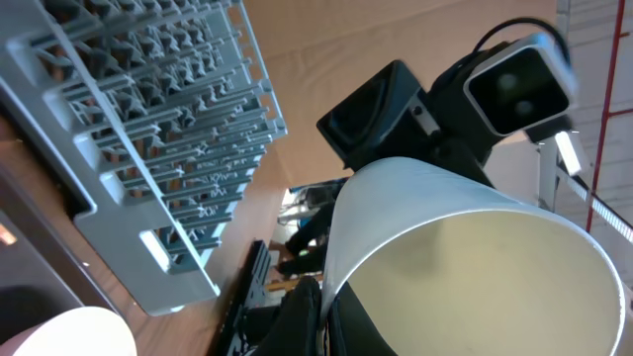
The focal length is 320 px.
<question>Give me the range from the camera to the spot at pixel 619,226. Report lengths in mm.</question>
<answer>I'd say 3197 mm.</answer>
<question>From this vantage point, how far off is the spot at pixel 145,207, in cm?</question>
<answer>Estimated at 30.9 cm.</answer>
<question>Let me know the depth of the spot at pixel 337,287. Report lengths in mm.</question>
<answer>75 mm or so.</answer>
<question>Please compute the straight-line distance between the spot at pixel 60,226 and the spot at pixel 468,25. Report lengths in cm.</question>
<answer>About 86.4 cm.</answer>
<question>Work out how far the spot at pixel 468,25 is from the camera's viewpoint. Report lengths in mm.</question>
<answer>Somewhere near 762 mm.</answer>
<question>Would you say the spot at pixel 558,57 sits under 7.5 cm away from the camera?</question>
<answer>nope</answer>
